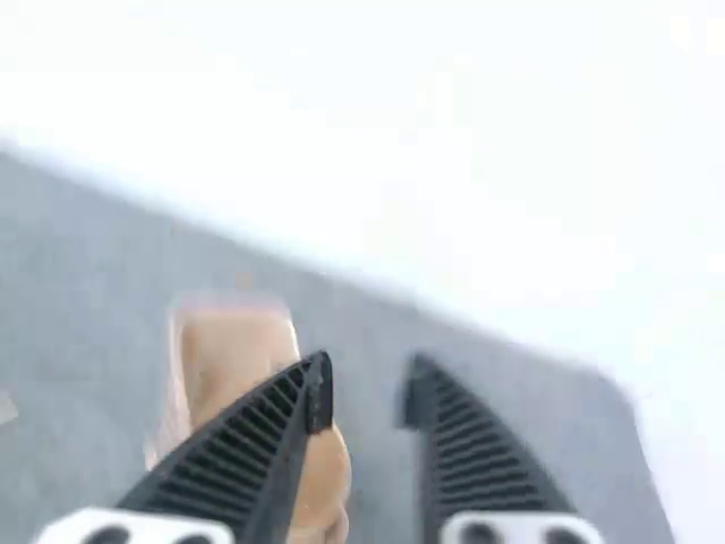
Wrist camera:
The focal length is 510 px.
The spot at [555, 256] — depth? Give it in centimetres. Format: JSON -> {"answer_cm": 60.9}
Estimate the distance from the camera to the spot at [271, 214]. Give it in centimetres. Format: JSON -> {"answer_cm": 59.1}
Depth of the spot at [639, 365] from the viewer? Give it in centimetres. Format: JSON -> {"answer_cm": 67.3}
